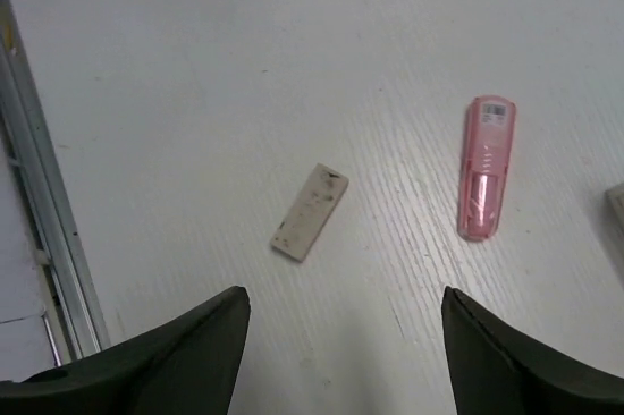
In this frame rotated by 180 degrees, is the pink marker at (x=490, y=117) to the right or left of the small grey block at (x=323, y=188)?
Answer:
left
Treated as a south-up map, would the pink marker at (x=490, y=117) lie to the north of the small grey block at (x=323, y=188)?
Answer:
no
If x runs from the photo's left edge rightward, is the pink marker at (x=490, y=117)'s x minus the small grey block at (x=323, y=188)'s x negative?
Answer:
no
